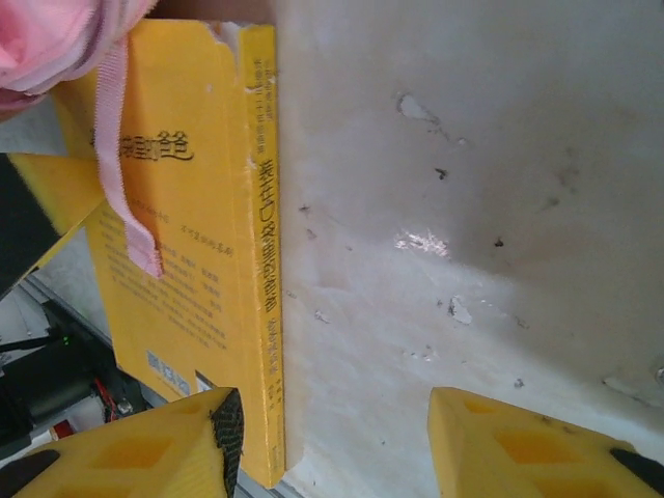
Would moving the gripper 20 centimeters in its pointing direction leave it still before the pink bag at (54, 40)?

No

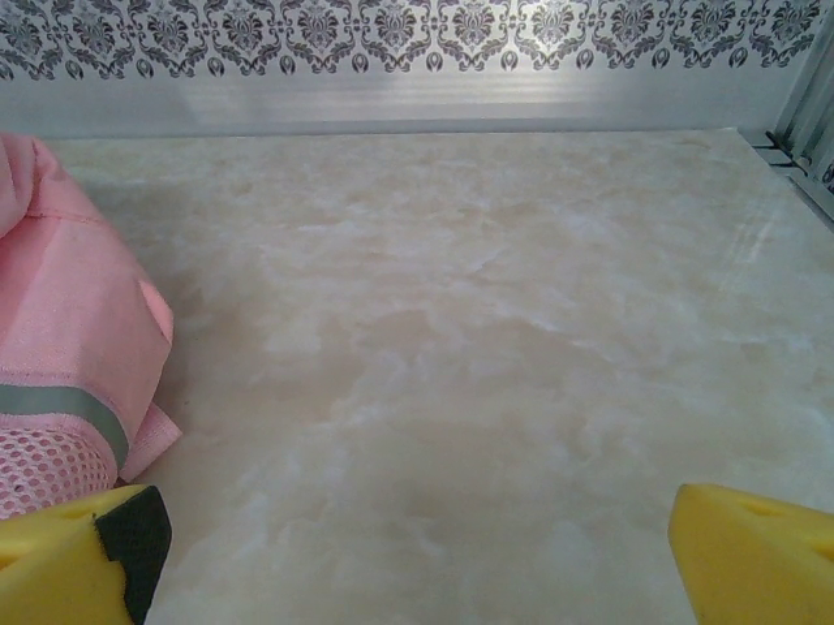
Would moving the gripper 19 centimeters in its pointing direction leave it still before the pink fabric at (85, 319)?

No

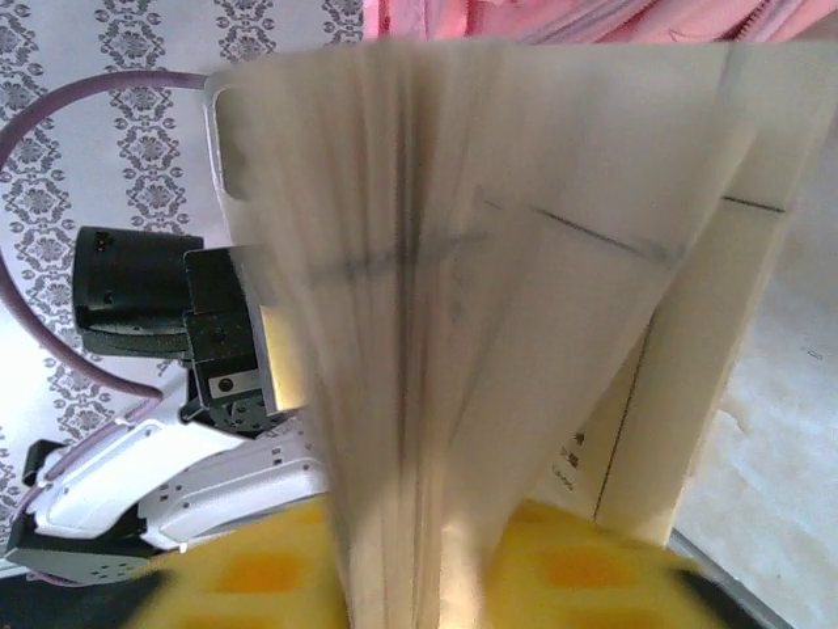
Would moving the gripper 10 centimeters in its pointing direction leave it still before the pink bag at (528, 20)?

Yes

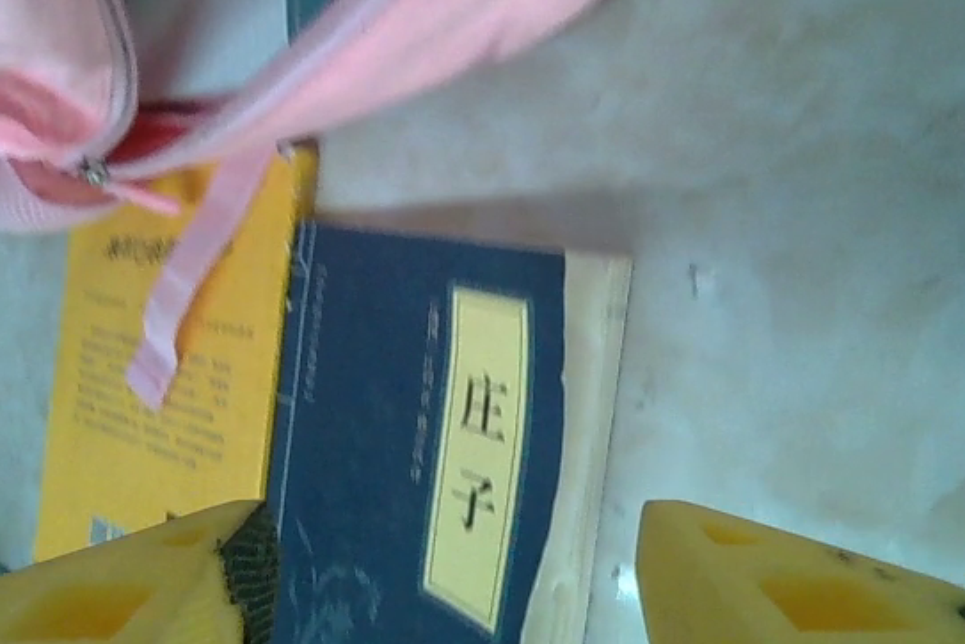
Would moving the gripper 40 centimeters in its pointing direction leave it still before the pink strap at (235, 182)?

No

